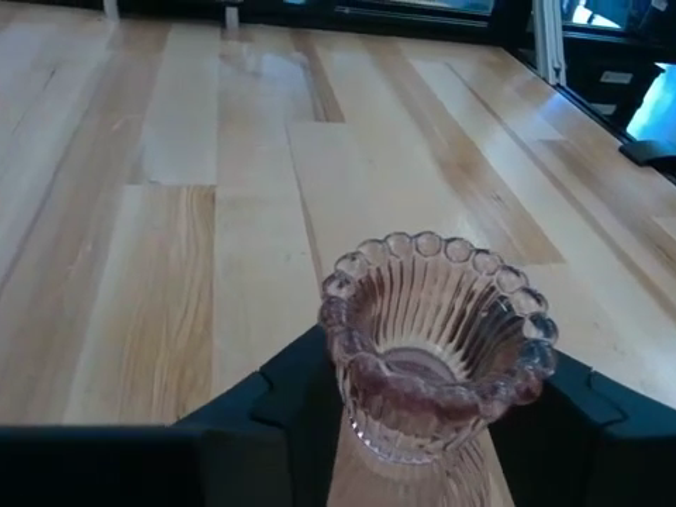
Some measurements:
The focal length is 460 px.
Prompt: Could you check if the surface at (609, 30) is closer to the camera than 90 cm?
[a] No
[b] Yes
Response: [b] Yes

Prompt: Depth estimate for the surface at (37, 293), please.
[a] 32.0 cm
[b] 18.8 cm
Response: [b] 18.8 cm

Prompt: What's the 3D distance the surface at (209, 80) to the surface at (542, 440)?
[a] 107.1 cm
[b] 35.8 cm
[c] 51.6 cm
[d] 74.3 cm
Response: [b] 35.8 cm

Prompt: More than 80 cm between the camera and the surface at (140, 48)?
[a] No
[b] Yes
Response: [a] No

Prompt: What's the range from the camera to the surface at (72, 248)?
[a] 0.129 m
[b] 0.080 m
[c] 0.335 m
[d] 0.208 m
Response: [d] 0.208 m

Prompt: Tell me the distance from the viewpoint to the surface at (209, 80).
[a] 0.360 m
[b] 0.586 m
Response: [a] 0.360 m

